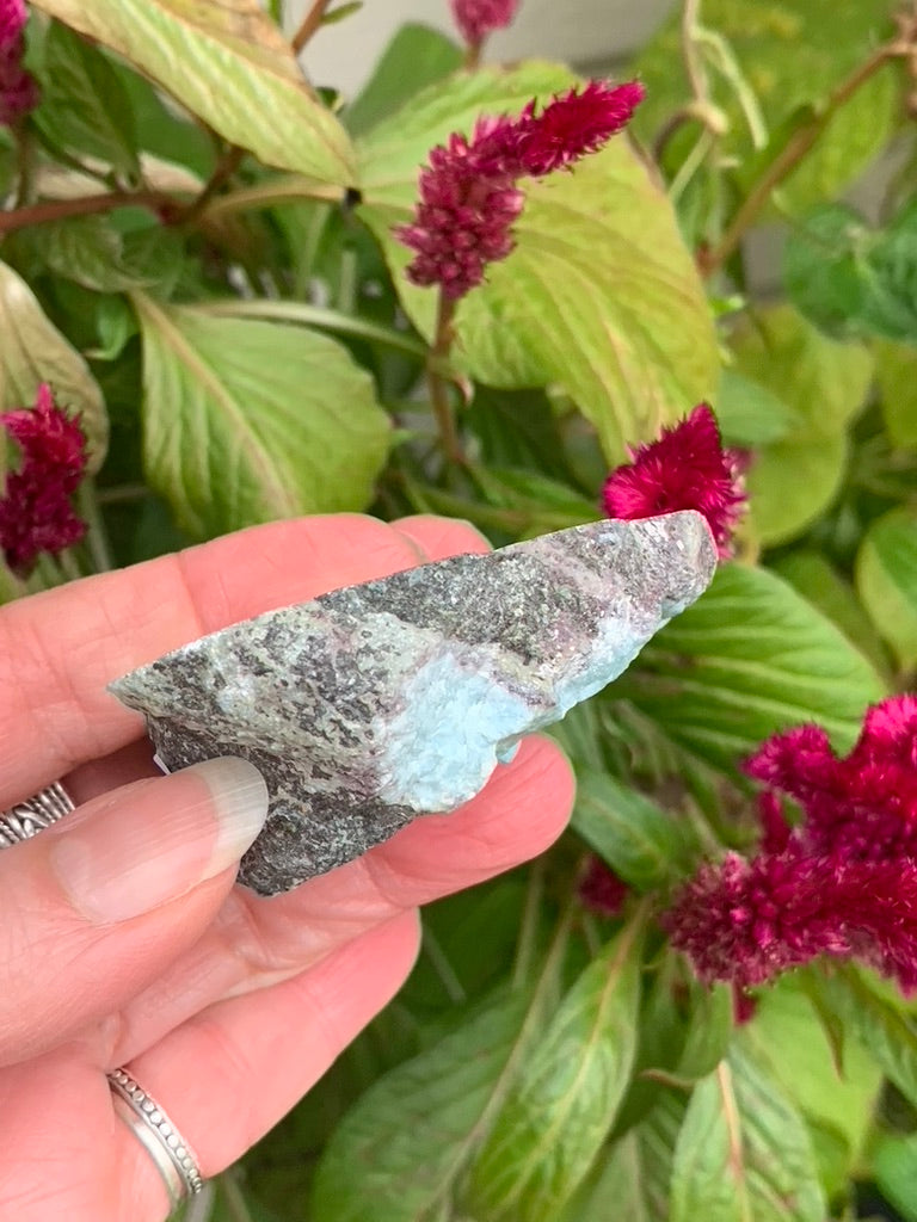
> Measure longest side of the magenta celosia flower seen at (493, 176). Give it in millimeters. Digits only.
38
> Tell me how long the rough mineral specimen seen at (414, 682) is, end to end. Give it in millimeters. Digits only.
66
> Can you estimate how wide the plant stem seen at (795, 155) actually is, in millimeters? Digits only.
4
> Could you check which is nearer to the camera, the green leaf seen at (559, 269) or the plant stem seen at (795, 155)?
green leaf
